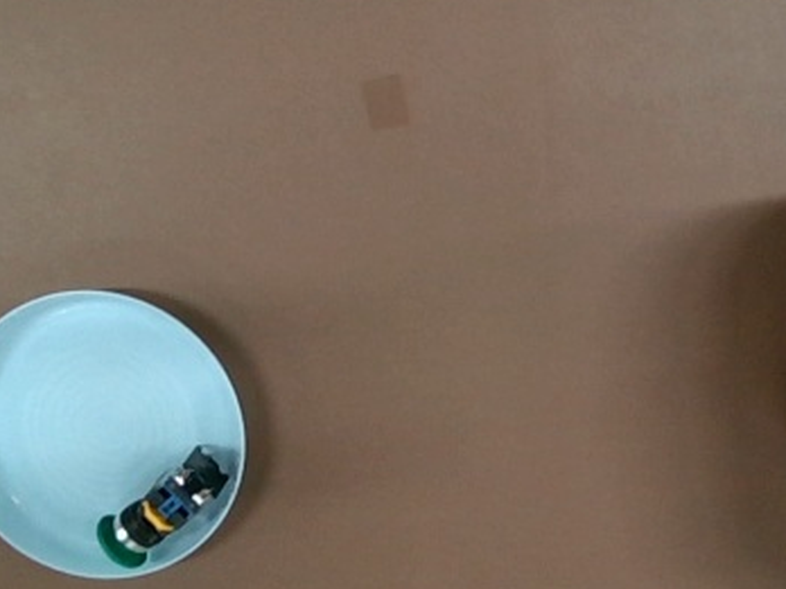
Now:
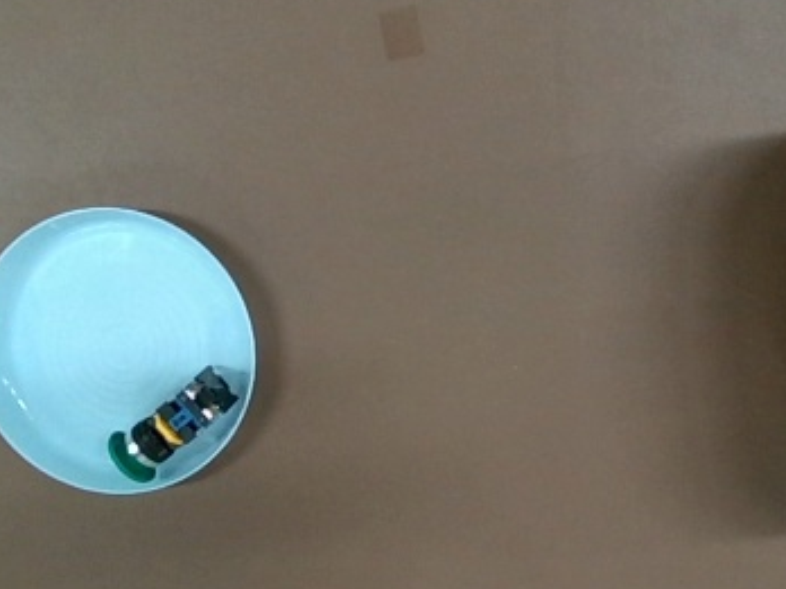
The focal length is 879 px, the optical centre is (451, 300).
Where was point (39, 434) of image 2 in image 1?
[25, 518]
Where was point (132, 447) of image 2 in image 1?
[120, 534]
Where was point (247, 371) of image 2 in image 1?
[237, 449]
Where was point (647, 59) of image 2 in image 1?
[640, 124]
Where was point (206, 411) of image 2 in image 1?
[196, 497]
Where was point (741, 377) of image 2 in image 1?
[741, 444]
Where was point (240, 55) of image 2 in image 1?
[218, 127]
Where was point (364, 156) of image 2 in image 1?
[350, 229]
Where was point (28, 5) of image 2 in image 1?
out of view
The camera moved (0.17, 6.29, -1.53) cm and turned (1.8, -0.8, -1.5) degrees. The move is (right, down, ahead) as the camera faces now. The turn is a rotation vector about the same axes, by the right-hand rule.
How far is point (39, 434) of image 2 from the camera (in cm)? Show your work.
Match in image 1: (25, 518)
Lens distortion: small
Corrected for the turn = (25, 518) rotated by (-1.8, 0.8, 1.5) degrees = (31, 535)
Parallax in y = 535 − 434 = 101 px
Pixels from centre = 535 − 300 = 235 px
Depth = (focal length × move down − pixels from centre × move ahead) ÷ parallax = (879 × 6.29 − 235 × (-1.53)) ÷ 101 = (5528.91 − (-359.55)) ÷ 101 = 5888.46 ÷ 101 = 58.3 cm
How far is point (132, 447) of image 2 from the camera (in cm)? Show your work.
Match in image 1: (120, 534)
Lens distortion: small
Corrected for the turn = (120, 534) rotated by (-1.8, 0.8, 1.5) degrees = (125, 554)
Parallax in y = 554 − 447 = 107 px
Pixels from centre = 554 − 300 = 254 px
Depth = (focal length × move down − pixels from centre × move ahead) ÷ parallax = (879 × 6.29 − 254 × (-1.53)) ÷ 107 = (5528.91 − (-388.62)) ÷ 107 = 5917.53 ÷ 107 = 55.3 cm
